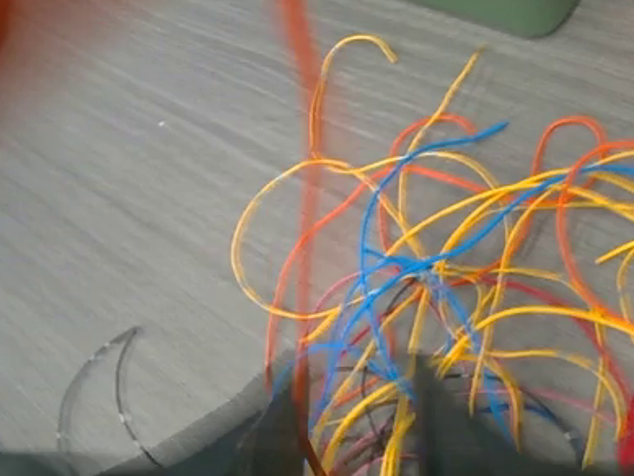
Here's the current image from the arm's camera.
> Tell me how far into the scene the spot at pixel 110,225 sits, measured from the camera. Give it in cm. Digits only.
39.5
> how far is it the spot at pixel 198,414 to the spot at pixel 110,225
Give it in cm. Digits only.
13.6
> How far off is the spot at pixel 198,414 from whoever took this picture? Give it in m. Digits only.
0.322
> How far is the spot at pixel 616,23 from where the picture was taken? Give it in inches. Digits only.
10.8
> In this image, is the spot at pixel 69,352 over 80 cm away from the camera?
no
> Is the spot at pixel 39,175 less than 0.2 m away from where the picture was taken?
no
